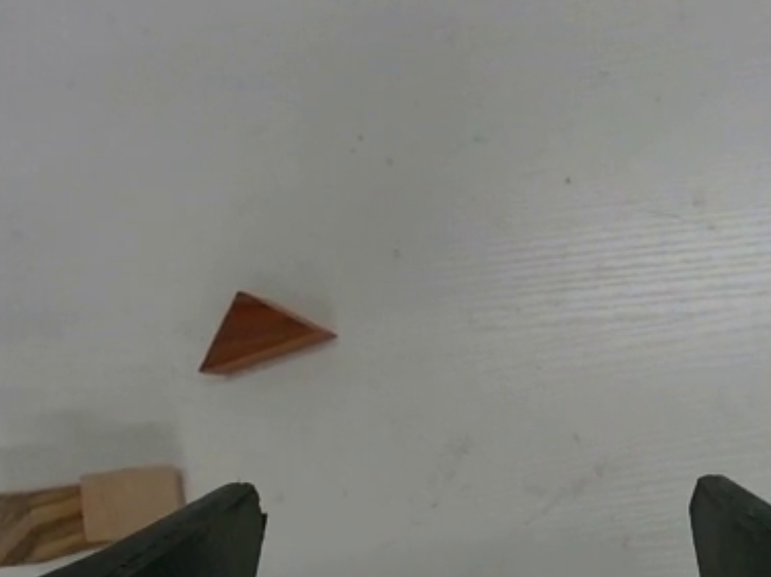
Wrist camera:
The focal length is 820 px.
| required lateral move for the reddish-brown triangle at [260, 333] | Left. |
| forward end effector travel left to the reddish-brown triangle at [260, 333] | 17.2cm. |
